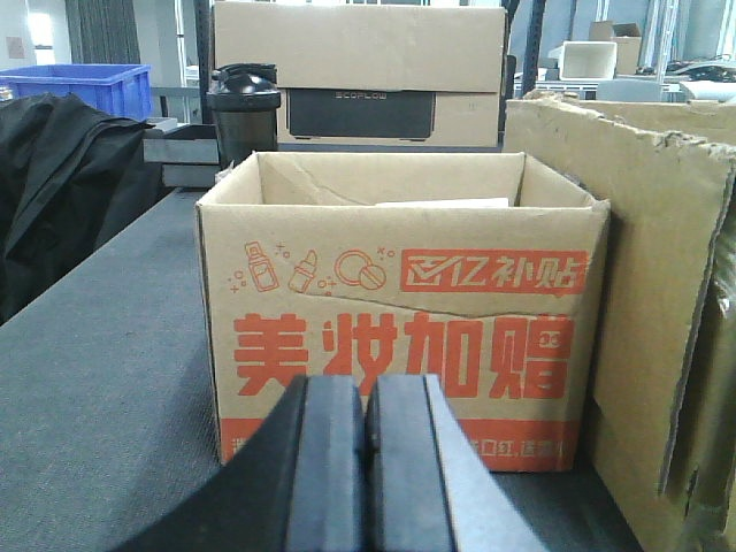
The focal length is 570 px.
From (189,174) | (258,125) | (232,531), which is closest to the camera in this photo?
(232,531)

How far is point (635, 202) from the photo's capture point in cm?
26.4

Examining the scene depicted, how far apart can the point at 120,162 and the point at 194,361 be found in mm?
696

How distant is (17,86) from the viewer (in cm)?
120.5

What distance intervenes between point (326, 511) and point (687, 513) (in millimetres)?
233

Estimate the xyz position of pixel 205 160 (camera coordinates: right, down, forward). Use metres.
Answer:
(-0.243, -0.147, 0.921)

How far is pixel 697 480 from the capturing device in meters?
0.229

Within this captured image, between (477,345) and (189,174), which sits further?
(189,174)

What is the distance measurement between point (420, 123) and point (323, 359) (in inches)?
28.36

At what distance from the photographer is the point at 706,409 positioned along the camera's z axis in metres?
0.223

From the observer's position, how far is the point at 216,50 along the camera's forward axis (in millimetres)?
899

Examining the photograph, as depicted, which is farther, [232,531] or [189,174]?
[189,174]

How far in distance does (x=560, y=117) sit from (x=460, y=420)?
19.5cm

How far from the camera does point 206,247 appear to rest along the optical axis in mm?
275

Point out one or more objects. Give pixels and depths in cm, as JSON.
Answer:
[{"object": "black bottle", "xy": [244, 108], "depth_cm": 67.8}, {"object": "large carton", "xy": [358, 69], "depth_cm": 90.8}]

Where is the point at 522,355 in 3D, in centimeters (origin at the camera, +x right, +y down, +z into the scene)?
(8.7, 5.5, 29.6)

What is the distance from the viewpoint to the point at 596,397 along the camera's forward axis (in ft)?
1.009

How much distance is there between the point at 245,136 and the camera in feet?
2.270
